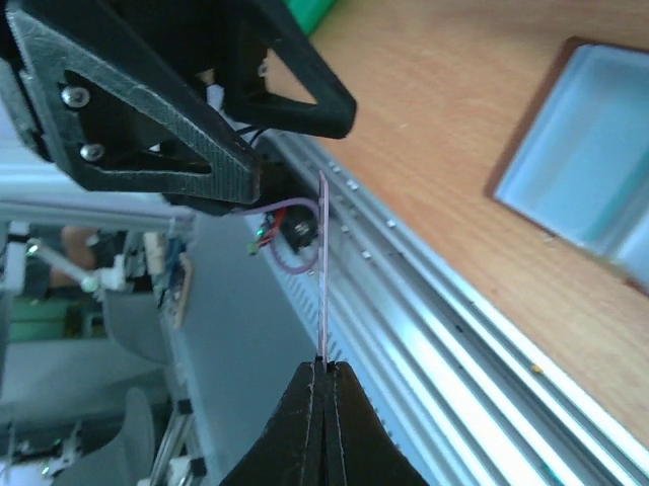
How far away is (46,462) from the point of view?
9.053ft

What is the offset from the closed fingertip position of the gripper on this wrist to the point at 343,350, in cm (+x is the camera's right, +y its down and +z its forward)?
(2.0, 7.2, 28.4)

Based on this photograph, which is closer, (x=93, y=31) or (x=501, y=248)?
(x=93, y=31)

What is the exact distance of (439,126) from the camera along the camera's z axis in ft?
1.010

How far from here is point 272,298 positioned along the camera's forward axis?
1.654 ft

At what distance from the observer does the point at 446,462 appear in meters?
0.277

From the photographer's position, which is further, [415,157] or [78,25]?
[415,157]

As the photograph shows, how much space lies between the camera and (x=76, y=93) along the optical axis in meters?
0.121

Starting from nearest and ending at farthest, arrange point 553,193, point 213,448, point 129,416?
1. point 553,193
2. point 213,448
3. point 129,416

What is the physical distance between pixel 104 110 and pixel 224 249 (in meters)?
0.535

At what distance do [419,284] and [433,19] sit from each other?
0.704 ft

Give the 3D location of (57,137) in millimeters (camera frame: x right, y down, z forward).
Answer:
(-89, -35, 133)

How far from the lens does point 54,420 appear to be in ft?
9.578

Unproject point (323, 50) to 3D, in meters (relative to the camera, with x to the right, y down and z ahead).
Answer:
(0.003, -0.218, 0.454)

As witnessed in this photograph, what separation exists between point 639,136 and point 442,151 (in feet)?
0.427

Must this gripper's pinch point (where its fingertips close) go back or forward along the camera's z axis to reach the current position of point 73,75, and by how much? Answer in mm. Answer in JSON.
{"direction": "forward", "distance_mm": 21}

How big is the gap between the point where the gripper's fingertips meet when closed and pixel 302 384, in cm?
1.9

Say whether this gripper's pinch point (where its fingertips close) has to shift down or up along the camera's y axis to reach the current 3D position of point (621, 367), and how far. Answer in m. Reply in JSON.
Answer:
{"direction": "down", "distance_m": 0.031}

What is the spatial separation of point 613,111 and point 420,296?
6.81 inches

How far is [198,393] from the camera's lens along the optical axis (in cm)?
71.5

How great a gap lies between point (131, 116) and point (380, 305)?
258mm

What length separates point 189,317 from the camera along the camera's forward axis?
2.584 ft

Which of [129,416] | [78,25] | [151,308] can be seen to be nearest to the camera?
[78,25]

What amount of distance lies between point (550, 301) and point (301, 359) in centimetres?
27.7

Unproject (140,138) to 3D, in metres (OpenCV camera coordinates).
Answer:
(-0.068, -0.039, 0.150)

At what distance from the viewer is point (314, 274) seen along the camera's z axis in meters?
0.428
